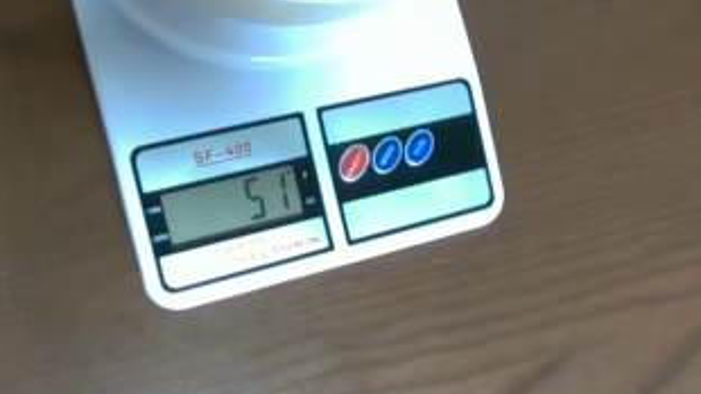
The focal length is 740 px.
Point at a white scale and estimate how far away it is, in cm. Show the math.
Location: (301, 139)
Opposite edges: (99, 99), (458, 9)
Span in the image = sqrt((458 - 99)^2 + (99 - 9)^2) = 370 px
Physical span: about 14.9 cm
Distance from the camera = focal length * physical span / span in the image = 740 * 14.9 / 370 = 29.8 cm
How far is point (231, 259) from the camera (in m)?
0.278
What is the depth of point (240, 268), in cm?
27.9
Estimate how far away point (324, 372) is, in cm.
29.7
